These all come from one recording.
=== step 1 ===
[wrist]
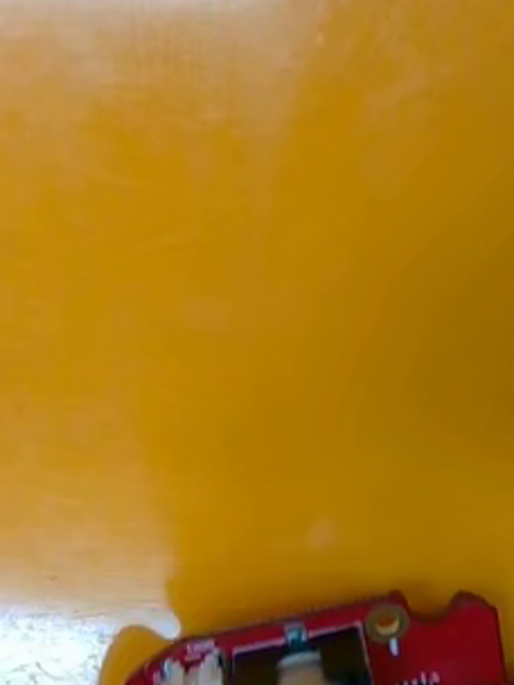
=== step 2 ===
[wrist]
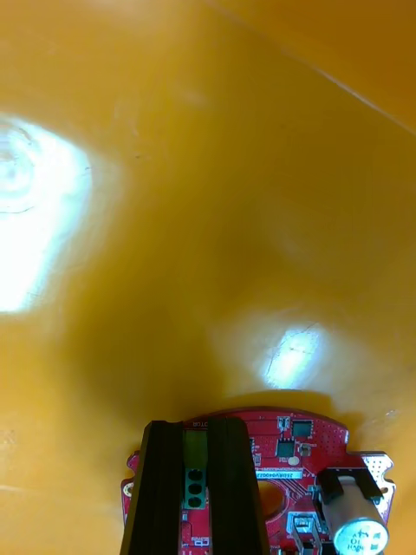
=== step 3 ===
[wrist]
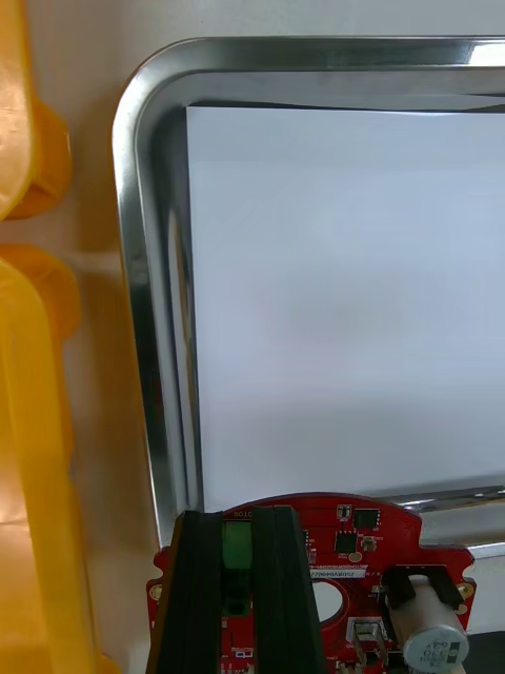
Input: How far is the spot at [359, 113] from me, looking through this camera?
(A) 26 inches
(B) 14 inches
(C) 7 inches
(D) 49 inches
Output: C
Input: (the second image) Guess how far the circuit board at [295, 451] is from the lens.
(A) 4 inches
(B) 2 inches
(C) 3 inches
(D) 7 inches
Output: A
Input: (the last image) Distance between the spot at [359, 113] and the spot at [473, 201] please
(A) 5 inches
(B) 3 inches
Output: B
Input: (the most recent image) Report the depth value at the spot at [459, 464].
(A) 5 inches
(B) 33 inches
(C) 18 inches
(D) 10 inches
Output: D
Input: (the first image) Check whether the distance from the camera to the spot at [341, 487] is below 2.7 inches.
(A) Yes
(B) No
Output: B
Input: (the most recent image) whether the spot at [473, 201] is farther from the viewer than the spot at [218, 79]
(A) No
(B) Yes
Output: B
